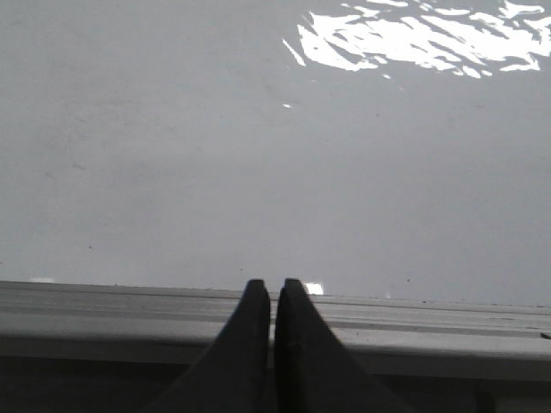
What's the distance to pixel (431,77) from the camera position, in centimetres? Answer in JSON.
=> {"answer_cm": 18.5}
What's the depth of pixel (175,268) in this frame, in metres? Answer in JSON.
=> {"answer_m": 0.177}
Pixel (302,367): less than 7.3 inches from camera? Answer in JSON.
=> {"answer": true}
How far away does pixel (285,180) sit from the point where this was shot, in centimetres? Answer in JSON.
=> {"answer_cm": 18.1}
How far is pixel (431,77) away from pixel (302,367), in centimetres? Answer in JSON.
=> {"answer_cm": 15.0}
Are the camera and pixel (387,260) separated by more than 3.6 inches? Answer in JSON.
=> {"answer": true}
